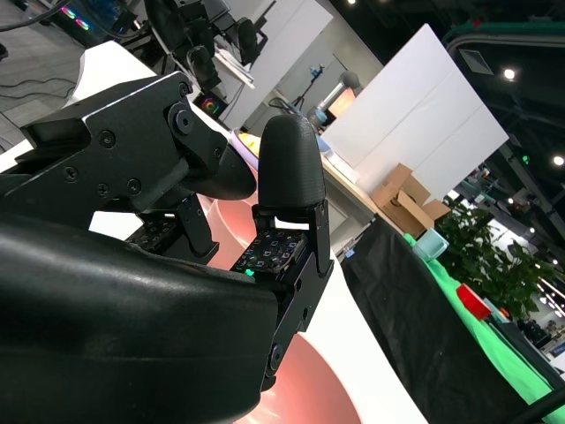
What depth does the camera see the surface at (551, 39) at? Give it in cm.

Looks like 270.9cm.

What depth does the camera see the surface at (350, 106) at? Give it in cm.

Looks like 203.0cm.

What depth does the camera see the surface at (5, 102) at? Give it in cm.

Looks like 153.4cm.

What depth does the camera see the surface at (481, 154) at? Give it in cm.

Looks like 228.3cm.

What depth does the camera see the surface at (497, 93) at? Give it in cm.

Looks like 399.4cm.

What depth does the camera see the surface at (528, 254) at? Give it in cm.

Looks like 318.8cm.

